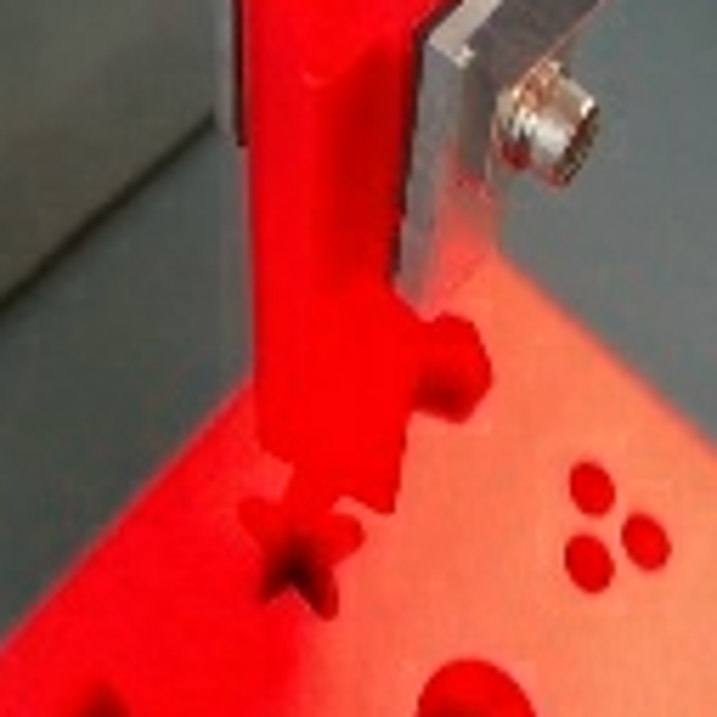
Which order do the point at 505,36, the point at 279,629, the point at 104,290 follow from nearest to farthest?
1. the point at 505,36
2. the point at 279,629
3. the point at 104,290

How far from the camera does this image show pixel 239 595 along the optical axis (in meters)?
0.26

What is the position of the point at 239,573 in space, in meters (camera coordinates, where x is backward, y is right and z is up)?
(-0.259, -0.035, -0.047)

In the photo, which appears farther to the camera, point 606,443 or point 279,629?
point 606,443

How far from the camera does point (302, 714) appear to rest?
24.3 cm

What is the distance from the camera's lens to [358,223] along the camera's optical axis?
138mm

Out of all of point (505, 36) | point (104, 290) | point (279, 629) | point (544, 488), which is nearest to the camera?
point (505, 36)

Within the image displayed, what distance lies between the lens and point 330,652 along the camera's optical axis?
0.25 metres

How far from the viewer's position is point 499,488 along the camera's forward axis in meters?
0.28

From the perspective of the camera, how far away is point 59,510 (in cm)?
31.4

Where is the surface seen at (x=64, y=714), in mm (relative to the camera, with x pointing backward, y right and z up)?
(-238, -81, -73)

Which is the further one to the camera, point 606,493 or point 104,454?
point 104,454

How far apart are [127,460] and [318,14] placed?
9.01 inches

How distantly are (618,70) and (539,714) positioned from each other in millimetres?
291

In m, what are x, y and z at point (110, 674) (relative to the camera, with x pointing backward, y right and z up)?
(-0.241, -0.069, -0.066)

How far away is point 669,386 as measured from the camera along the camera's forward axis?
1.219 feet

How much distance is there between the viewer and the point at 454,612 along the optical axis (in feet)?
0.86

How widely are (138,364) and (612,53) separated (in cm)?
27.6

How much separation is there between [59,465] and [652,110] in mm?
311

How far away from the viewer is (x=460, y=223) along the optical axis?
127 mm

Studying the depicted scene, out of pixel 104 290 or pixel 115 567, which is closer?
pixel 115 567

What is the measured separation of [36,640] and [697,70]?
385mm
